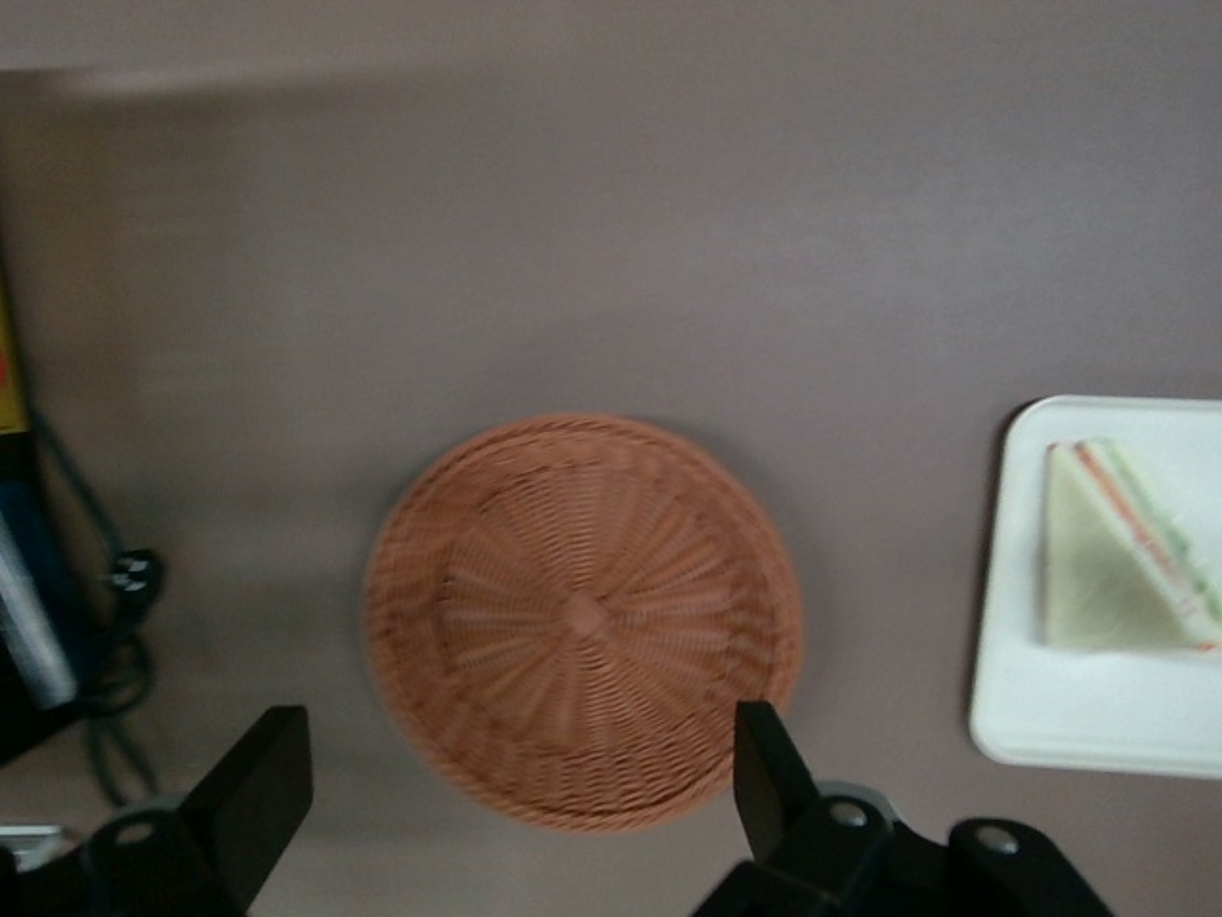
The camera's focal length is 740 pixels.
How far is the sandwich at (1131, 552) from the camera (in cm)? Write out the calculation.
Physical size ≈ 14.3 cm
Opposite edges: (1131, 449), (1131, 652)
Size in the image = 652 - 449 = 203 px
Distance from the camera = focal length × physical size / size in the image = 740 × 14.3 / 203 = 52.1 cm
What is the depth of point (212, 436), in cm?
55.2
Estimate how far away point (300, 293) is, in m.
0.529
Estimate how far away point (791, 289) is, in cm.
50.1
